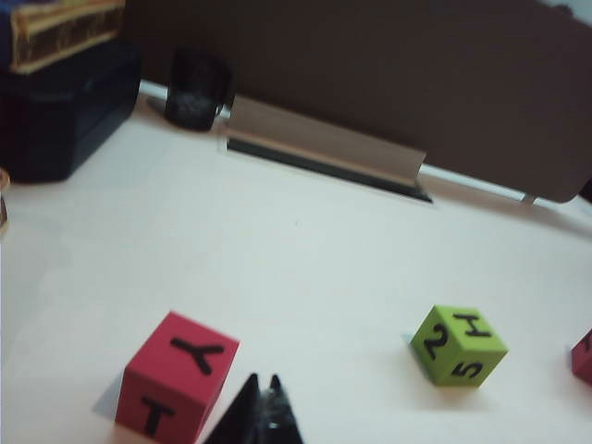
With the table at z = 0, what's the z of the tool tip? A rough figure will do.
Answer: The tips are 179 mm up.
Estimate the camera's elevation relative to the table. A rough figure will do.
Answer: The camera is at 259 mm.
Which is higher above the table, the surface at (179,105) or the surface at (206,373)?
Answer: It's the surface at (206,373).
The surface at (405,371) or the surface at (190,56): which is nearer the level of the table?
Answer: It's the surface at (405,371).
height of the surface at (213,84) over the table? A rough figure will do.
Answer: It's 75 mm up.
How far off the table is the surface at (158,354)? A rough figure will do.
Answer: It's 52 mm up.
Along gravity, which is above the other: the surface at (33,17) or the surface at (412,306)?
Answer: The surface at (33,17) is higher.
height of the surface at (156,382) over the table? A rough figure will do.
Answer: Its height is 50 mm.
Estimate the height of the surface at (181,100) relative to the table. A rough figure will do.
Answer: Its height is 40 mm.
